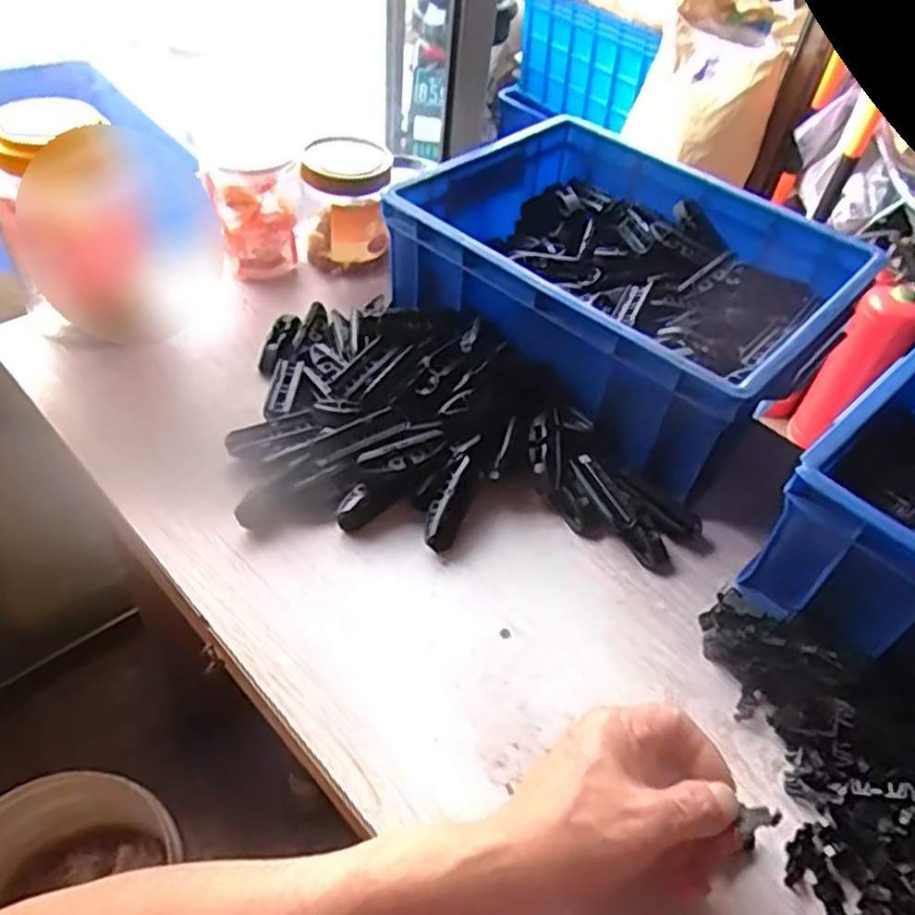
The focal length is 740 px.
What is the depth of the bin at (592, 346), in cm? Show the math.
Opposite edges: (452, 159), (785, 394)
Real size ≈ 35.6 cm
Apparent size = √((785 - 452)² + (394 - 159)²) = 408 px
Depth = focal length · real size / apparent size = 740 · 35.6 / 408 = 64.6 cm
